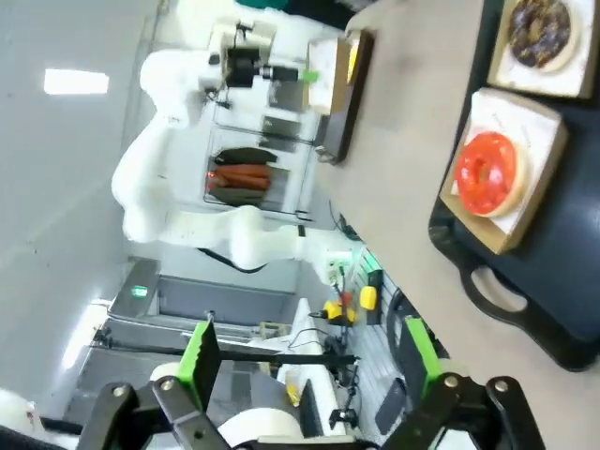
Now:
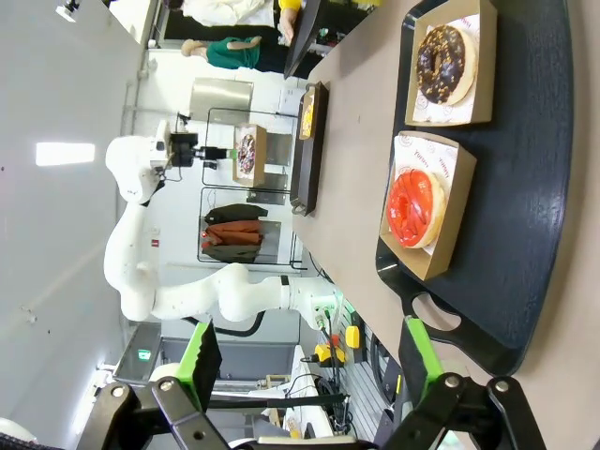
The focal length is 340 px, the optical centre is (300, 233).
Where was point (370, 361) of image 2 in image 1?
[385, 325]
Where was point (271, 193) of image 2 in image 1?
[282, 140]
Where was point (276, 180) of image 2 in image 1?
[288, 127]
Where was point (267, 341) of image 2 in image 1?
[264, 288]
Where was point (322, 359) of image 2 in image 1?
[331, 316]
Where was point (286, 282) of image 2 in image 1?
[303, 233]
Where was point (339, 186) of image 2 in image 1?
[381, 138]
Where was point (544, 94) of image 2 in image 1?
out of view
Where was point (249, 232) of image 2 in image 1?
[257, 177]
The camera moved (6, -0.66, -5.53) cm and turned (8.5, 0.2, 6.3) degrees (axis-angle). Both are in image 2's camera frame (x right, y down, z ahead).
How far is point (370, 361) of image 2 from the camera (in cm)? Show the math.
Match in image 1: (385, 325)
Lens distortion: too large to triangulate
Depth ≈ 82.9 cm
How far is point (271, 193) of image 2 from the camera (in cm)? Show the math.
Match in image 1: (282, 140)
Lens distortion: small
Corrected for the turn = (282, 140) rotated by (-8.5, -0.2, -6.3) degrees = (274, 195)
Disparity in x = 274 − 271 = 3 px, too small to triangulate
Depth ≈ 439.7 cm
